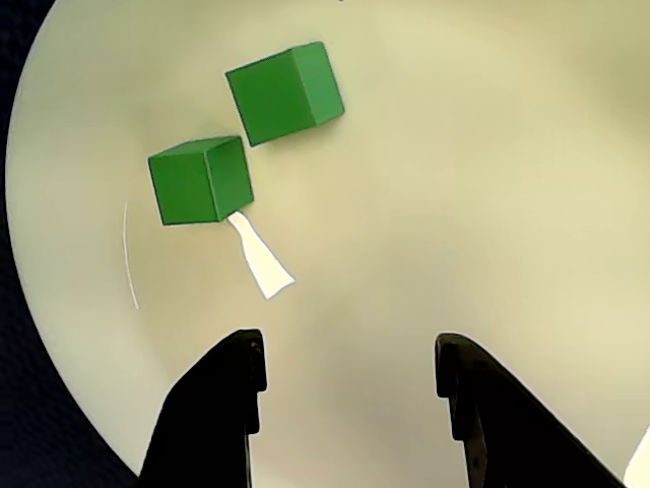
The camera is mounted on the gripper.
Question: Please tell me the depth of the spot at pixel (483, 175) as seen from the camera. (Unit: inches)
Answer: 6.4 in

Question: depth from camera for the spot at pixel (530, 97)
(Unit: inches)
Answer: 5.9 in

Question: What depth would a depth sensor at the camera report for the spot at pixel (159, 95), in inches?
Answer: 6.9 in

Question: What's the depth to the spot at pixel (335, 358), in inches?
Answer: 8.1 in

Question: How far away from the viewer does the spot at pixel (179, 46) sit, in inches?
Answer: 6.6 in

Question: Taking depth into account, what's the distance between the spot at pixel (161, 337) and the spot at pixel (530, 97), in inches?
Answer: 6.5 in

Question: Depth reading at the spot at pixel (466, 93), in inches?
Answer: 6.2 in

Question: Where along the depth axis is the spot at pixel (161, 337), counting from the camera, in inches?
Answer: 8.3 in

